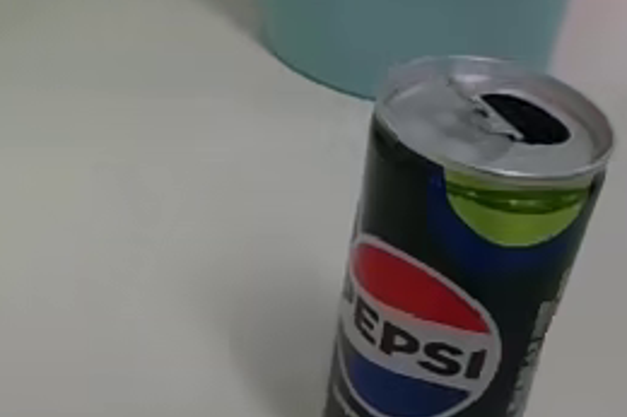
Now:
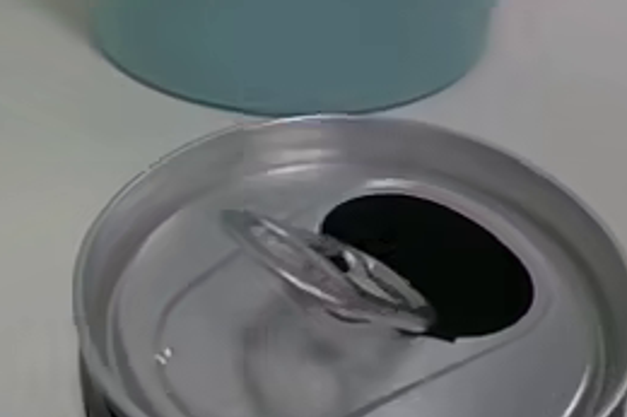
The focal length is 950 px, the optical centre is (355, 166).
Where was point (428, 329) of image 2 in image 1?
[521, 138]
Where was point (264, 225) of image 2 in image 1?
[452, 92]
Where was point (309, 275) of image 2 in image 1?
[473, 111]
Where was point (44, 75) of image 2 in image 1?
[223, 54]
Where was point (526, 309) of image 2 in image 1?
[567, 137]
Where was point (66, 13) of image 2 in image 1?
[235, 13]
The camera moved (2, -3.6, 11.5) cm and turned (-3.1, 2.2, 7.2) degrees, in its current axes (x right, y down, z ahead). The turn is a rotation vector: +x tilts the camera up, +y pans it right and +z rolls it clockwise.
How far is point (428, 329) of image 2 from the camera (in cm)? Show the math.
Match in image 1: (521, 138)
Lens distortion: small
Corrected for the turn = (521, 138) rotated by (3.1, -2.2, -7.2) degrees = (476, 69)
Parallax in y = 69 - 329 = -260 px
Pixels from centre = 69 - 166 = -97 px
Depth = (focal length * move down - pixels from centre * move ahead) / parallax = (950 * (-3.6) - (-97) * 11.5) / (-260) = (-3420 - (-1115.5)) / (-260) = -2304.5 / (-260) = 8.9 cm
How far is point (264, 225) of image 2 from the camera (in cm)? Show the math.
Match in image 1: (452, 92)
Lens distortion: small
Corrected for the turn = (452, 92) rotated by (3.1, -2.2, -7.2) degrees = (403, 31)
Parallax in y = 31 - 225 = -194 px
Pixels from centre = 31 - 166 = -135 px
Depth = (focal length * move down - pixels from centre * move ahead) / parallax = (950 * (-3.6) - (-135) * 11.5) / (-194) = (-3420 - (-1552.5)) / (-194) = -1867.5 / (-194) = 9.6 cm
